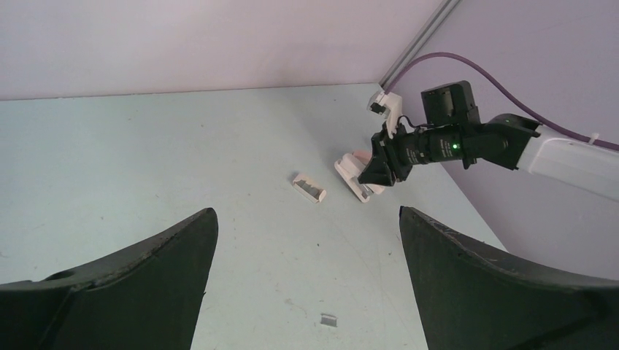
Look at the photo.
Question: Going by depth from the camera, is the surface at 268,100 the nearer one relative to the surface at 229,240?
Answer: No.

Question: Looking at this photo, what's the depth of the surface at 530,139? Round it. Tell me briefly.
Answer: I'd estimate 41 cm.

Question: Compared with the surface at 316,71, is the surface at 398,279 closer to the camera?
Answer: Yes.

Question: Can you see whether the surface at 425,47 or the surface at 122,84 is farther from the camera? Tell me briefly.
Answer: The surface at 425,47, it's more distant.

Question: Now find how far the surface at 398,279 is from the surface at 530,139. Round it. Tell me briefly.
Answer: About 32 cm.

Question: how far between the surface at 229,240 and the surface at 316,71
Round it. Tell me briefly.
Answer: About 48 cm apart.

